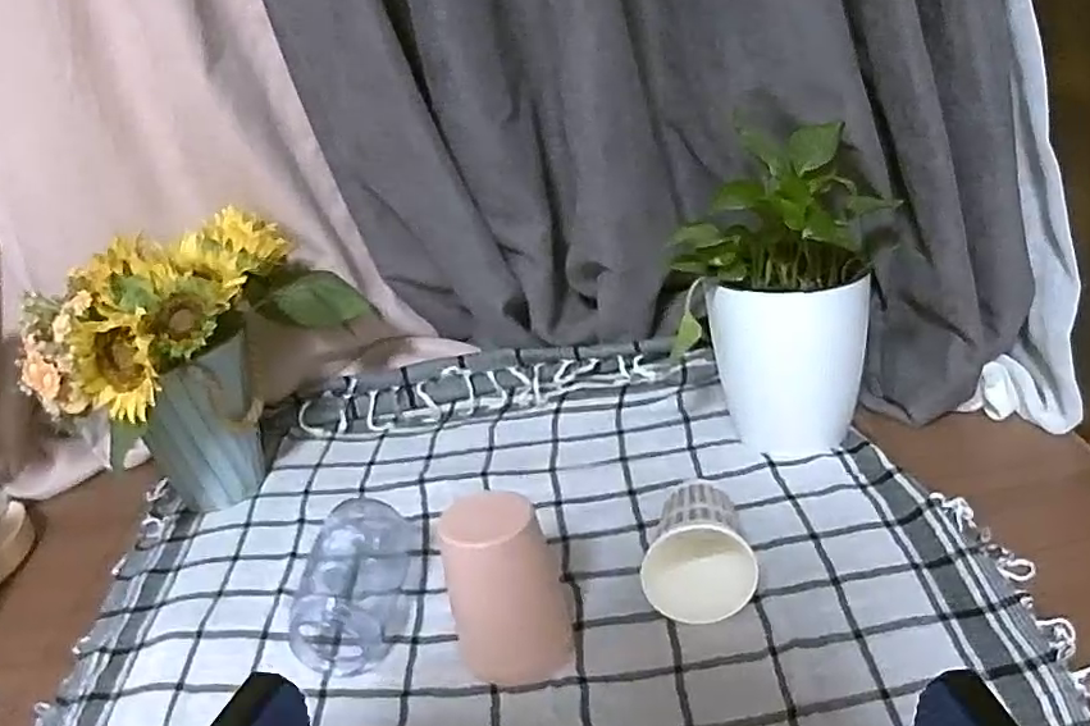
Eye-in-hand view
> If a divider were set up midway between the pink cup at (501,587) and the paper cup at (699,555), which compartment would the pink cup at (501,587) end up in, from the camera's view: left or right?
left
> Suppose the paper cup at (699,555) and the pink cup at (501,587) swapped positions. From the camera's view, which side of the pink cup at (501,587) would the paper cup at (699,555) sit on, right or left?
left
